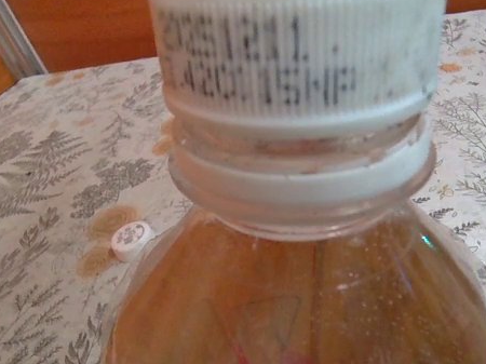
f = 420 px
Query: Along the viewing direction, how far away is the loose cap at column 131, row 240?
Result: 29.2 cm
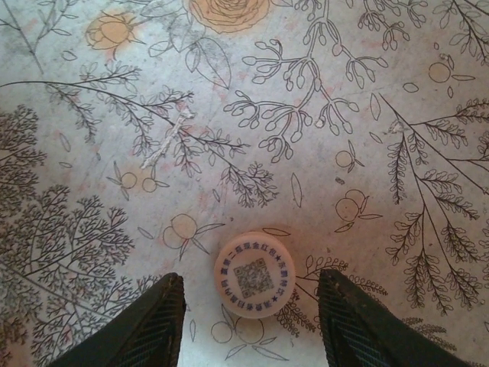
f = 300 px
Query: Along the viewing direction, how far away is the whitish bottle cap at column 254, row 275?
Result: 10.5 cm
